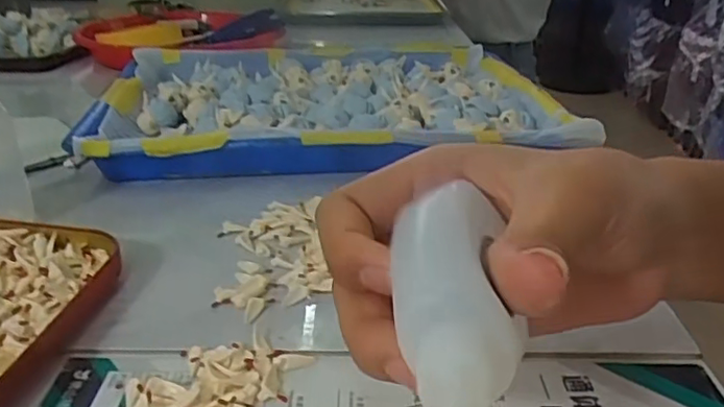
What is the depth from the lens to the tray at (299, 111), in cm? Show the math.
Opposite edges: (68, 135), (605, 128)
True size across the line of sight ≈ 42.5 cm
Size in pixels = sqrt((605 - 68)^2 + (135 - 128)^2) = 537 px
Focal length ≈ 650 px
Depth = focal length * true size / size in pixels = 650 * 42.5 / 537 = 51.4 cm
